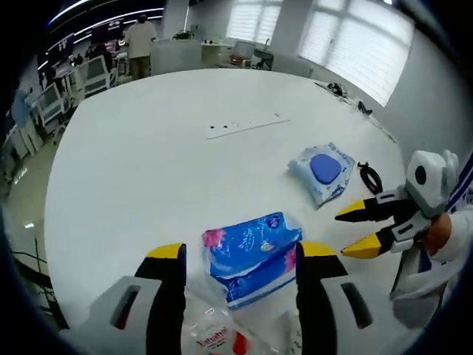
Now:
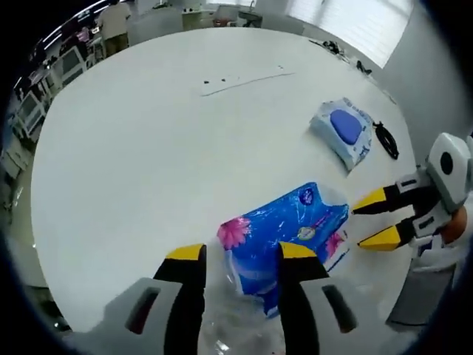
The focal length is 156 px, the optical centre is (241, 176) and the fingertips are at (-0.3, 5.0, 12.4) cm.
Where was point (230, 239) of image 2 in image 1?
[210, 241]
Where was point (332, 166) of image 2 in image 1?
[302, 201]
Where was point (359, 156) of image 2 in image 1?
[332, 194]
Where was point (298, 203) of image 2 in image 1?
[264, 226]
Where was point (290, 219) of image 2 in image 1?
[256, 236]
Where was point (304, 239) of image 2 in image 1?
[265, 251]
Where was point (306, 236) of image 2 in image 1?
[267, 249]
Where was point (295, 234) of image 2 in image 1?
[259, 246]
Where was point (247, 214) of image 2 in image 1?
[225, 227]
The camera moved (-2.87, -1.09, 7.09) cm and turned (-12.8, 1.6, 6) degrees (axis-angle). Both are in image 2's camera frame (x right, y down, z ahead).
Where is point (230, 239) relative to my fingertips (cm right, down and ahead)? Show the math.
Match in image 1: (210, 241)
Lens distortion: too large to triangulate
Depth ≈ 13.0 cm
Right of the camera ≈ -0.9 cm
Down from the camera ≈ 5.6 cm
Offset = (right, down, depth) − fingertips = (-0.9, 5.6, 13.0) − (-0.3, 5.0, 12.4) = (-0.6, 0.6, 0.6) cm
Would the fingertips close on that exact spot? maybe
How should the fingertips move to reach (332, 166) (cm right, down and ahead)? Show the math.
Match in image 1: (302, 201)
Lens distortion: too large to triangulate
Depth ≈ 20.7 cm
Right of the camera ≈ 13.8 cm
Down from the camera ≈ -1.5 cm
Offset = (right, down, depth) − fingertips = (13.8, -1.5, 20.7) − (-0.3, 5.0, 12.4) = (14.1, -6.5, 8.3) cm
Would the fingertips close on that exact spot? no
